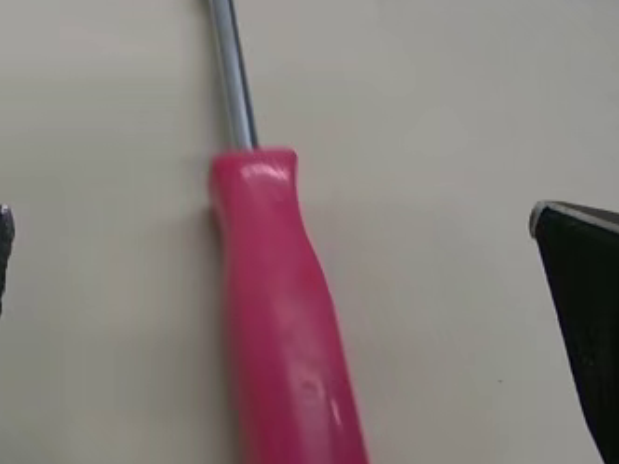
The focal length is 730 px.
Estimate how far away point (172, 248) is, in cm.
16.0
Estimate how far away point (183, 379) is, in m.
0.143
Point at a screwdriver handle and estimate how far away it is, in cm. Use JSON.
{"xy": [295, 412], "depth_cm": 12.7}
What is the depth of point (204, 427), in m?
0.138
